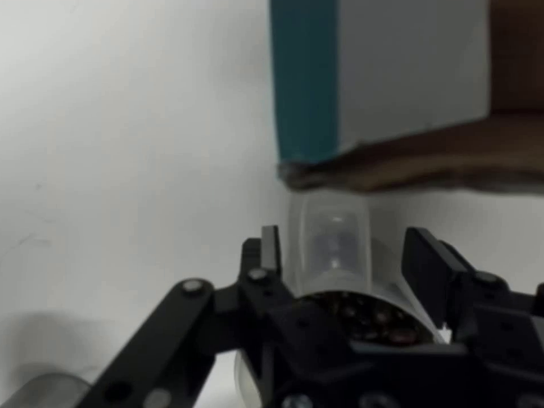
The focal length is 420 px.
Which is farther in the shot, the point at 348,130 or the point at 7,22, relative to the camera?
the point at 7,22

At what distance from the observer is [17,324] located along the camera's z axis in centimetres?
29.9

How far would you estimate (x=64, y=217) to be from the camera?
269 mm

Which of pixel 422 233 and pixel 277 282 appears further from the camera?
pixel 422 233

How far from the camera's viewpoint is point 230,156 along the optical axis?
0.238m

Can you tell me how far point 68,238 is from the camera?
0.893 ft

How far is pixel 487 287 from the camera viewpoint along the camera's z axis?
12.2 cm

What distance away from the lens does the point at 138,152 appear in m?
0.247

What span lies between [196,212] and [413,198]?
125 mm

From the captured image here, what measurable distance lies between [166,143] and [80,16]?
0.276 ft

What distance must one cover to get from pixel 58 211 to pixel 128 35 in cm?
12.1

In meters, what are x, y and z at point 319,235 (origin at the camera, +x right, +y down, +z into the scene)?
(0.025, 0.017, 0.220)

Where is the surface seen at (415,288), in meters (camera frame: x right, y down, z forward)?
(0.053, 0.031, 0.155)

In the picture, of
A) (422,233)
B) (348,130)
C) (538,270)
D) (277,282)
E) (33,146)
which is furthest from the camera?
(33,146)

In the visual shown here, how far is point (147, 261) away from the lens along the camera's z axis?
10.47 inches

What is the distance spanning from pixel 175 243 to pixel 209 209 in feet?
0.106

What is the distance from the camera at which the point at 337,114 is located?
0.060 m

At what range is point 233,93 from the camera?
0.749 feet

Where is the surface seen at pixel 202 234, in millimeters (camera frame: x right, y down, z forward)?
(-43, 19, 254)

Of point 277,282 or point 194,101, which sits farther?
point 194,101

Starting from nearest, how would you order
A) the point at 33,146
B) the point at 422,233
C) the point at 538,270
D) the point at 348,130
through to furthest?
1. the point at 348,130
2. the point at 422,233
3. the point at 538,270
4. the point at 33,146

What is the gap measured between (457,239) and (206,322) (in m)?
0.167

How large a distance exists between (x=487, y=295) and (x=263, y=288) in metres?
0.062
